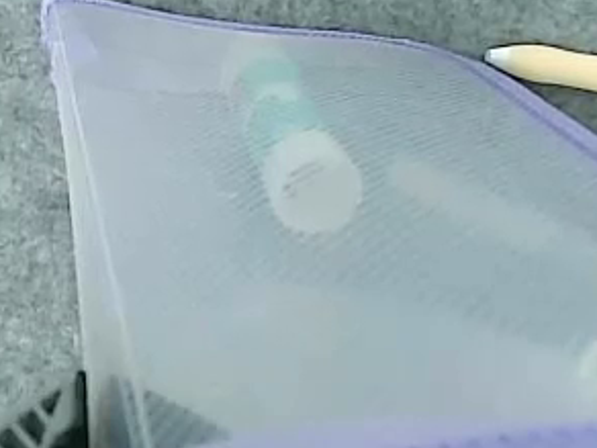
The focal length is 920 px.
Q: Find the depth of point (573,68). Use millimeters. Answer in JSON.
A: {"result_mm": 303}
Q: Depth to point (227,7), please. Use millimeters. Answer in JSON.
A: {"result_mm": 282}
Q: Point (260,48) — depth (millimeters)? Answer in JSON.
A: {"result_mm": 268}
Q: How far is point (37,221) from me, looking through this camera (millimeters)? Answer in JSON.
A: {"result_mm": 263}
Q: Give me the direct distance from point (37,221) to point (573,68). Use millimeters. Answer in JSON.
A: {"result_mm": 171}
